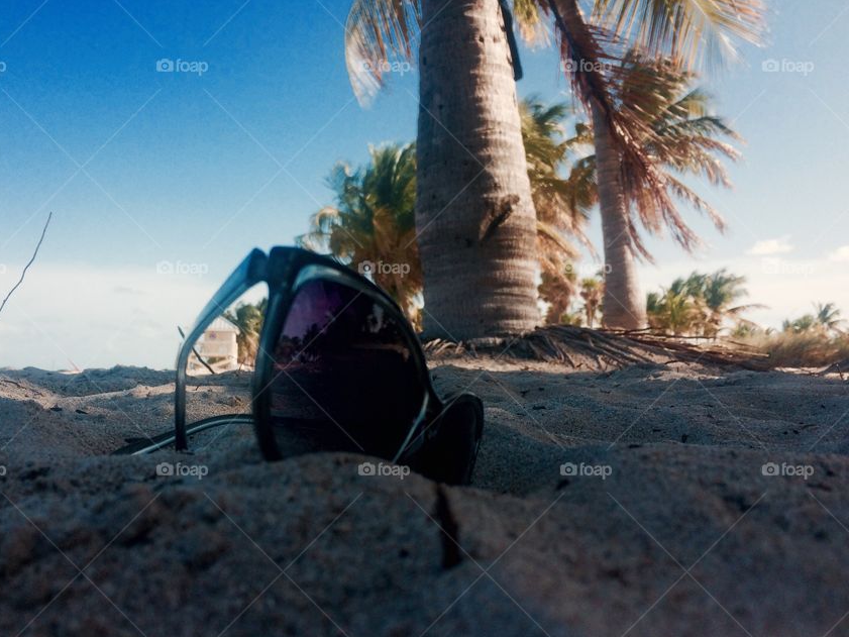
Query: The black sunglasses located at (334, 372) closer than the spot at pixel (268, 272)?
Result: No
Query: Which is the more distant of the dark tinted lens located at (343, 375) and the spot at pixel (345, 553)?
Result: The dark tinted lens located at (343, 375)
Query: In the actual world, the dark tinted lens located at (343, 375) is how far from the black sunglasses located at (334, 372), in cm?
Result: 0.4 cm
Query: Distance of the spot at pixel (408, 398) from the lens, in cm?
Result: 23.8 cm
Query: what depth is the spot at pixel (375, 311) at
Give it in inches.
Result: 9.0 in
